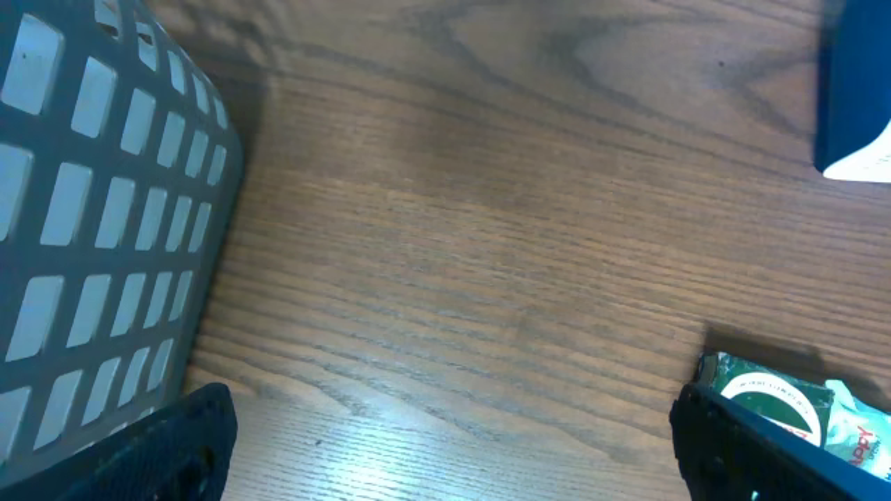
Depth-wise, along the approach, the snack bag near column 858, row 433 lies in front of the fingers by 10.4 cm.
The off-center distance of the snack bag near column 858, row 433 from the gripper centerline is 22.1 cm right.
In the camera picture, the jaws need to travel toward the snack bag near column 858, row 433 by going down.
